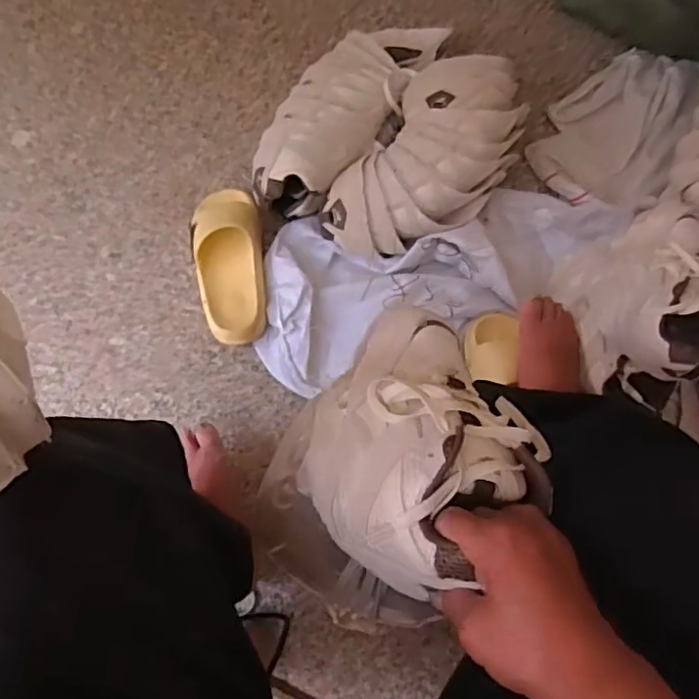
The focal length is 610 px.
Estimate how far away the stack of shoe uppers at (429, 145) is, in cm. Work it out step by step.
Edge pixels: (507, 59), (361, 255)
Real size ≈ 35.7 cm
Size in pixels = sqrt((507 - 361)^2 + (255 - 59)^2) = 244 px
Depth = focal length * real size / size in pixels = 610 * 35.7 / 244 = 89.2 cm
